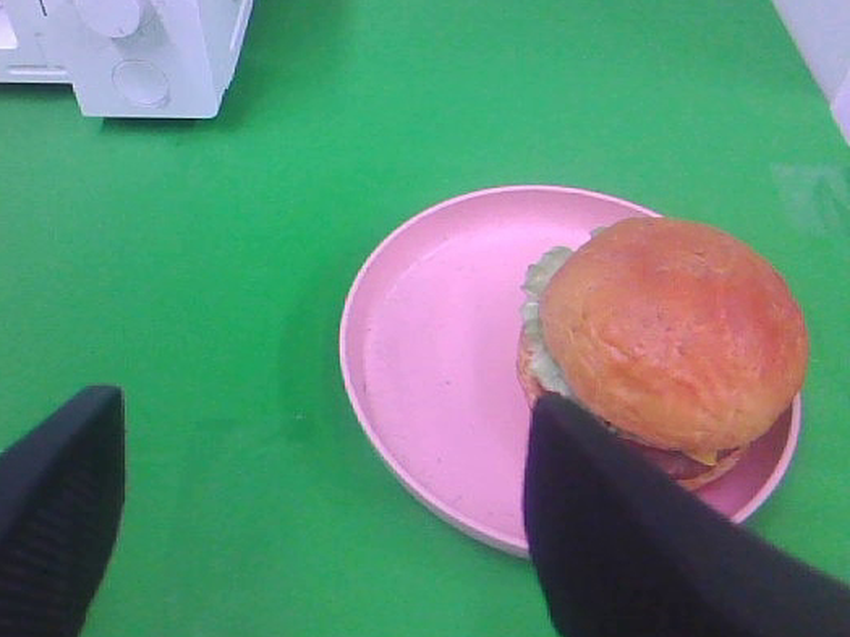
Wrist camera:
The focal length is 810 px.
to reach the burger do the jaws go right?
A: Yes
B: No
A

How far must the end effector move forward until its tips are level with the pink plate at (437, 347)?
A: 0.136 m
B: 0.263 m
B

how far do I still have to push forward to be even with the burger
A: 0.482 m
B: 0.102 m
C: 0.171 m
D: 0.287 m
C

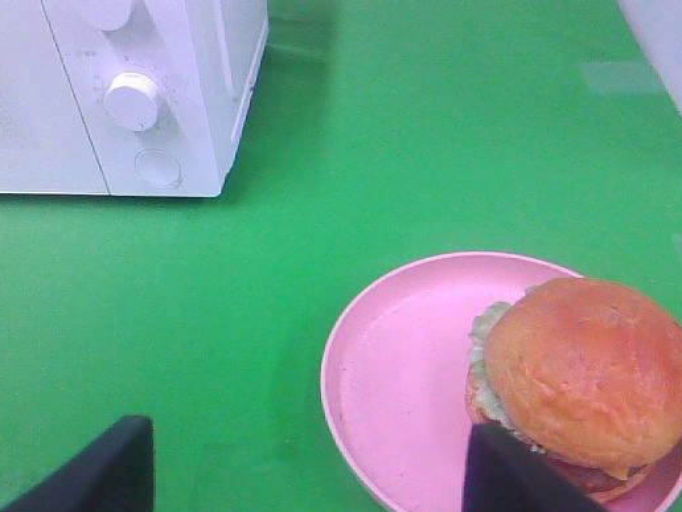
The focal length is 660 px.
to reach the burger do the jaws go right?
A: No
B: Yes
B

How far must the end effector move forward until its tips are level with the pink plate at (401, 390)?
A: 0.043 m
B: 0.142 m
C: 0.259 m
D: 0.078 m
C

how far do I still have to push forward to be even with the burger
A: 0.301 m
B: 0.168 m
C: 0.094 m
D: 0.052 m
B

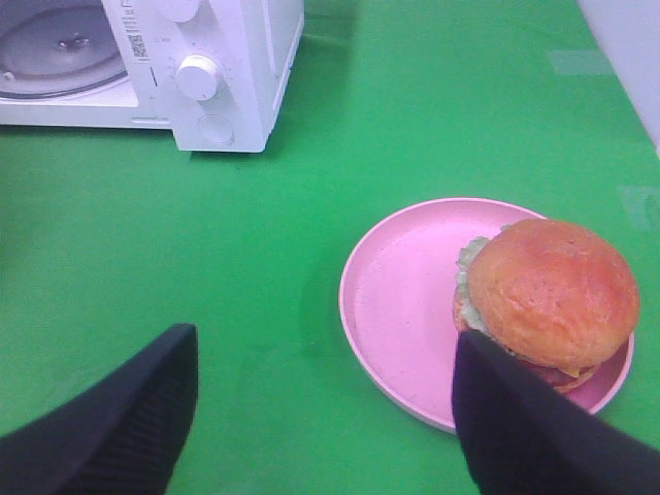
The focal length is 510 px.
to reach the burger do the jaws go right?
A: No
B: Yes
B

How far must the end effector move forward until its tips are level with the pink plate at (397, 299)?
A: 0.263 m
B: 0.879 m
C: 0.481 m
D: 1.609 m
A

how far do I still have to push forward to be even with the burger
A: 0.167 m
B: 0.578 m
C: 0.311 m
A

